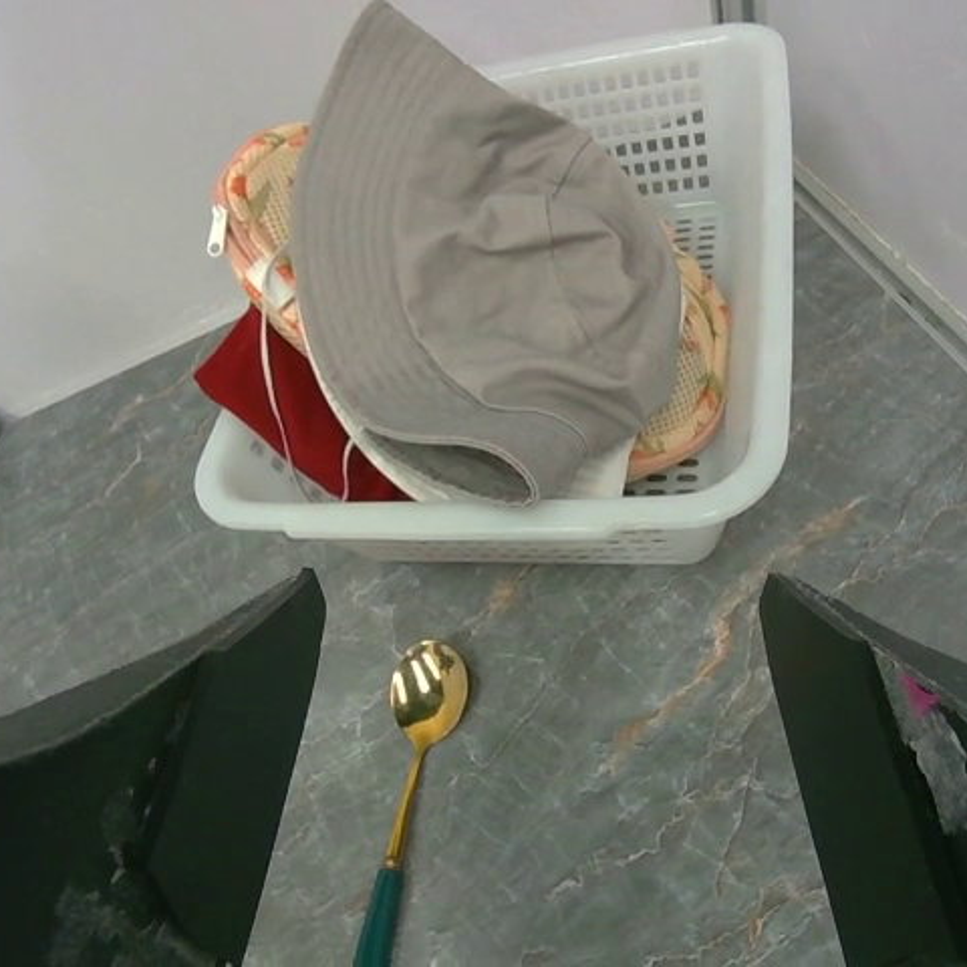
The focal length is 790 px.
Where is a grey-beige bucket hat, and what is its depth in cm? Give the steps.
Location: (484, 262)
Edge pixels: (298, 171), (662, 405)
Size in the image = sqrt((662 - 298)**2 + (405 - 171)**2) = 433 px
True size ~ 21.6 cm
Depth = focal length * true size / size in the image = 790 * 21.6 / 433 = 39.4 cm
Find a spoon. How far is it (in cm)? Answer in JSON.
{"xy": [413, 776], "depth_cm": 36.0}
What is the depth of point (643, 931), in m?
0.303
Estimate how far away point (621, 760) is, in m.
0.342
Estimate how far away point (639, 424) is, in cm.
36.3
